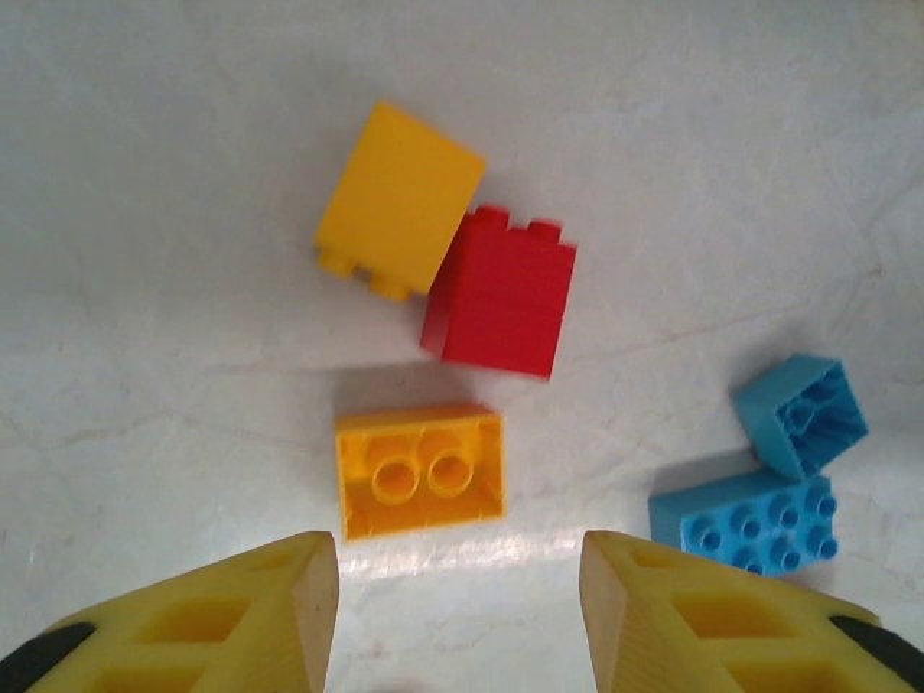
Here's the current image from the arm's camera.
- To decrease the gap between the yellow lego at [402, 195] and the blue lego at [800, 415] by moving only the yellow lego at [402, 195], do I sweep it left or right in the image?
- Right
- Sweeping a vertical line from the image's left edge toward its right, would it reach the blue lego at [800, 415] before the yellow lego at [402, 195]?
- No
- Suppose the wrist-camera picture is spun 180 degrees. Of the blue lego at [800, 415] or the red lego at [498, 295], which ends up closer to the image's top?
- The blue lego
